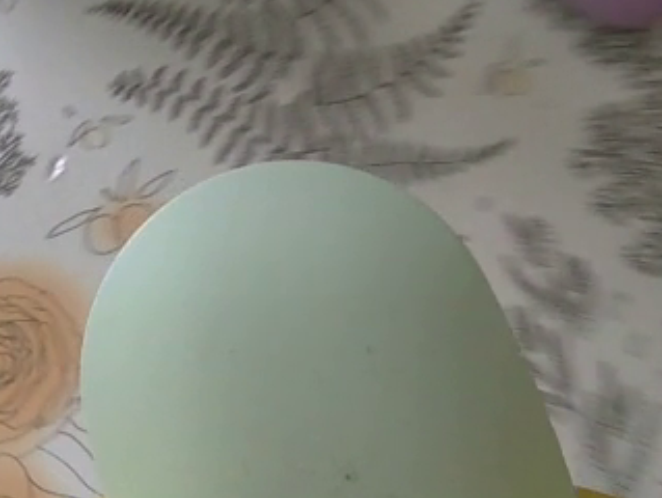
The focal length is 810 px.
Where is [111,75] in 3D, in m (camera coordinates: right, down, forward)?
(-0.055, -0.044, 0.204)

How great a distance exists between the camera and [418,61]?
20.7cm

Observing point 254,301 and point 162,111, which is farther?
point 162,111

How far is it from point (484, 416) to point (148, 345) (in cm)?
3.1

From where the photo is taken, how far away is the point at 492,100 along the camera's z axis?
20.5cm

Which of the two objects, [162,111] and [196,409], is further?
[162,111]

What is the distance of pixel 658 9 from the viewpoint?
19.4cm

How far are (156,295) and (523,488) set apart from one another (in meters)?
0.04

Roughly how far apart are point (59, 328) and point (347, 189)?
0.439 feet

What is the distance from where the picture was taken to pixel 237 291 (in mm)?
73

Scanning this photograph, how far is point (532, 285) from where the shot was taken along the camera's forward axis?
0.637ft

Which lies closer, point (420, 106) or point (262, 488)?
point (262, 488)

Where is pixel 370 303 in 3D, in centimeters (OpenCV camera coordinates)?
(0.4, 0.5, 7.2)

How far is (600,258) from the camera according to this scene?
0.643ft

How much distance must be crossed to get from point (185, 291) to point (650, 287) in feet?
0.50

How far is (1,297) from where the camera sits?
190mm

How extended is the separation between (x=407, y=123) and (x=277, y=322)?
138 mm

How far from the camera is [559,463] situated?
0.07m

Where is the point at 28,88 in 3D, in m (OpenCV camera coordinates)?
(-0.075, -0.040, 0.202)

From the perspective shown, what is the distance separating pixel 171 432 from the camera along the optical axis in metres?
0.07
